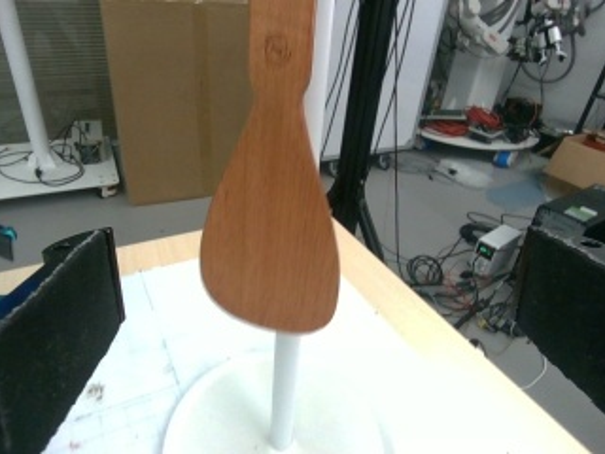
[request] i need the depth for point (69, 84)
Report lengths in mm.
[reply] Point (69, 84) sits 2171 mm from the camera.
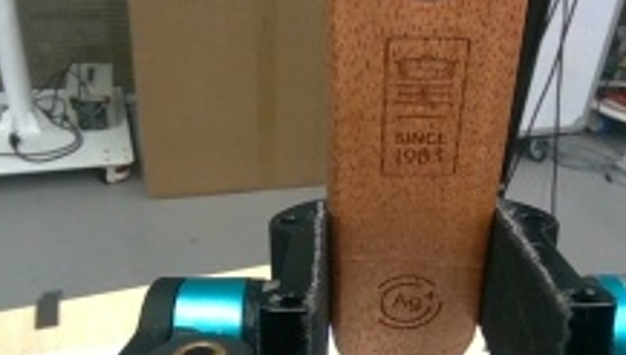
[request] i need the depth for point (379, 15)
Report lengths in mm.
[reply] Point (379, 15) sits 83 mm from the camera.
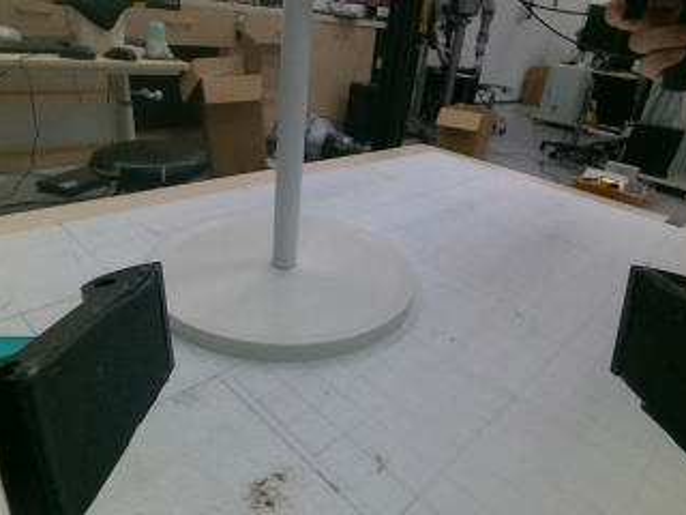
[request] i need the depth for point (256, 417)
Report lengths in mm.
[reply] Point (256, 417) sits 244 mm from the camera.
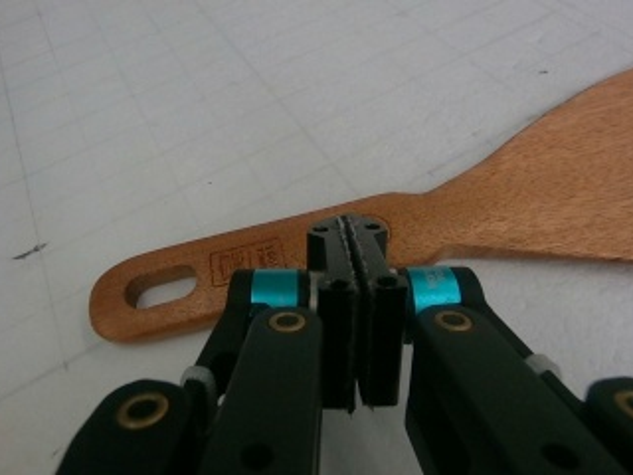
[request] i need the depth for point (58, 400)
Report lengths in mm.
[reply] Point (58, 400) sits 105 mm from the camera.
